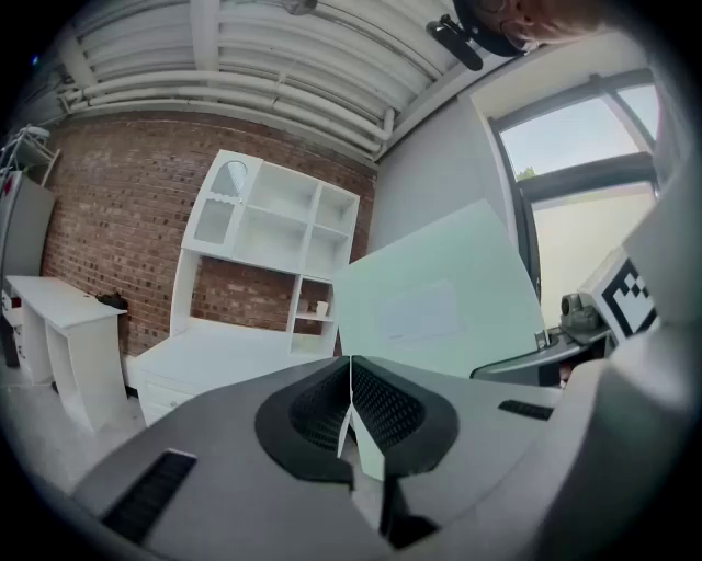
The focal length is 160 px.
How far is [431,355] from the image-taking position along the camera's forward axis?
0.159 m

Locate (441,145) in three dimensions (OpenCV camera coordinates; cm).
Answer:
(65.2, -95.7, 91.3)

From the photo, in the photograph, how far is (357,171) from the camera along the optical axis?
1529mm

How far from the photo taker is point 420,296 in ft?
0.590

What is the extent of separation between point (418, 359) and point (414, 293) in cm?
7.6

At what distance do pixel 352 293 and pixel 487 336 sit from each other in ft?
0.564

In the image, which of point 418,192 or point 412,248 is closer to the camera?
point 412,248

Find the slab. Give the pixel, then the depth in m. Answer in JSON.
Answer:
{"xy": [439, 308], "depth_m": 0.166}

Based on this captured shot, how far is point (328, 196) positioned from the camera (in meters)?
1.159

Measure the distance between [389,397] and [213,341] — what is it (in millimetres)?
1312

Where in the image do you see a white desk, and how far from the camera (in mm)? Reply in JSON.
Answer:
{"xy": [221, 363], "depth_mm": 901}

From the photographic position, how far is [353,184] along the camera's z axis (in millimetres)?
1508

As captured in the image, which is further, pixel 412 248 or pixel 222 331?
pixel 222 331

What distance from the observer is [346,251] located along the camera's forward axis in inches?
43.91

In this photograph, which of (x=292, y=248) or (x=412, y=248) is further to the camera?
(x=292, y=248)

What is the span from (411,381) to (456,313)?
0.122 meters

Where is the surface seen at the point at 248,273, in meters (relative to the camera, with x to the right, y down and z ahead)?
(-0.741, -0.033, 1.093)

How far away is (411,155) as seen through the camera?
118.5cm

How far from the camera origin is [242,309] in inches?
42.24
